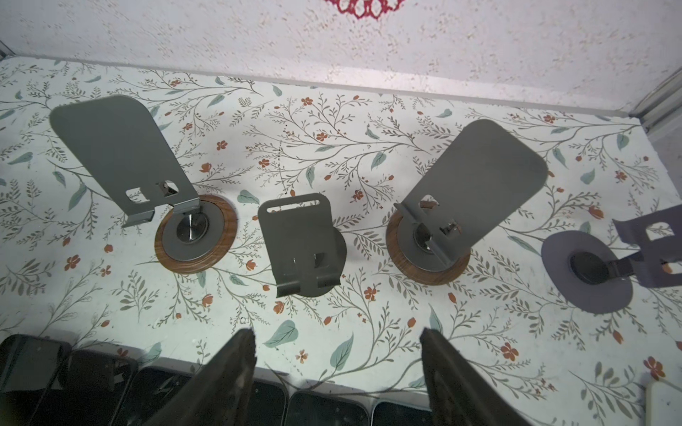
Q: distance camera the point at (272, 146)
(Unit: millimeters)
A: 346 millimeters.
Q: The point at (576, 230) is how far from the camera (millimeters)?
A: 278 millimeters.
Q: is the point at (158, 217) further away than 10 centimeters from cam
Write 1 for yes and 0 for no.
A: 1
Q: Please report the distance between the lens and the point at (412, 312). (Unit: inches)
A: 9.6 inches.
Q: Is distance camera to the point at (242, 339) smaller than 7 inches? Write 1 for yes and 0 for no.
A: 1
